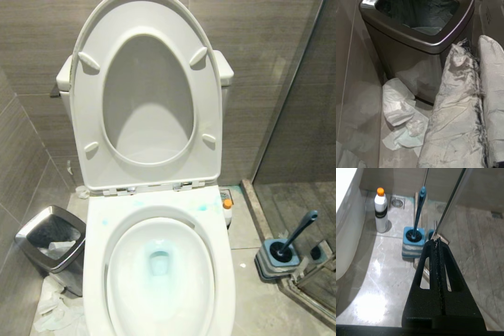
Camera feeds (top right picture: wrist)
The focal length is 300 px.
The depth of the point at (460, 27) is 61.5 cm.
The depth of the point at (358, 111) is 62.8 cm.
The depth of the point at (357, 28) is 69.1 cm.
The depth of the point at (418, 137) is 77.6 cm.
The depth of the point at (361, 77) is 68.2 cm.
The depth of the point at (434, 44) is 58.4 cm.
